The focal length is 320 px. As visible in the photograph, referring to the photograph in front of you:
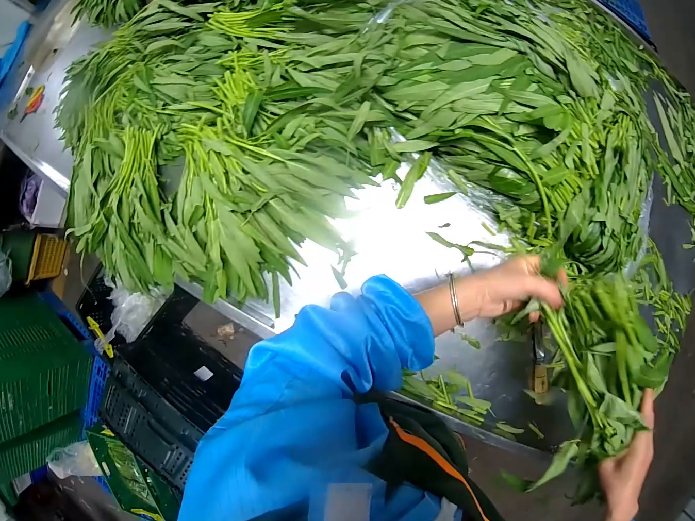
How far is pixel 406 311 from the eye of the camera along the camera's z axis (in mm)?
309

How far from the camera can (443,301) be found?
35.7 centimetres

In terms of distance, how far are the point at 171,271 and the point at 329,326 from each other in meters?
0.36

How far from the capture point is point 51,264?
157.4cm

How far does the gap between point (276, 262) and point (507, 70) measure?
47.0 centimetres

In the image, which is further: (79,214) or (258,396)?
(79,214)

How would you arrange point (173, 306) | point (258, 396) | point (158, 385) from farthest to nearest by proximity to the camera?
point (173, 306) > point (158, 385) > point (258, 396)

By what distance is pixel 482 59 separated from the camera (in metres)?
0.37

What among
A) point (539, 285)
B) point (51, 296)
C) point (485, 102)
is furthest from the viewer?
point (51, 296)

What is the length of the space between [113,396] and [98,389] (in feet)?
2.61

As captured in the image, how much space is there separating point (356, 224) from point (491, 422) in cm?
43.7

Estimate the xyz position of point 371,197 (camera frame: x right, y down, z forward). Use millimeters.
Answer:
(38, -101, 501)

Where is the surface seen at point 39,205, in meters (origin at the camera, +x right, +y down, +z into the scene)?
(-1.822, -0.346, 1.189)

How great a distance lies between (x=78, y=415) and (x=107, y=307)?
43.88 inches

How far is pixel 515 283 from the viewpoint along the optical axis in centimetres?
30.4

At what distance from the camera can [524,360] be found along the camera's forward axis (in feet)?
1.60

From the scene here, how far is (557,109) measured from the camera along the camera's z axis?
32.1 centimetres

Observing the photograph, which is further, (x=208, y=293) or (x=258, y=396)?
(x=208, y=293)

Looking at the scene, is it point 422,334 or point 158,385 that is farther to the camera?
point 158,385

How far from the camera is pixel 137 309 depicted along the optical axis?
3.974ft

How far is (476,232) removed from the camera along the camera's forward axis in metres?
0.49

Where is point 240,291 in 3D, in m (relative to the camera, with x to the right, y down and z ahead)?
(-0.182, 0.053, 0.520)

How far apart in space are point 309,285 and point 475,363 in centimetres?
31.6
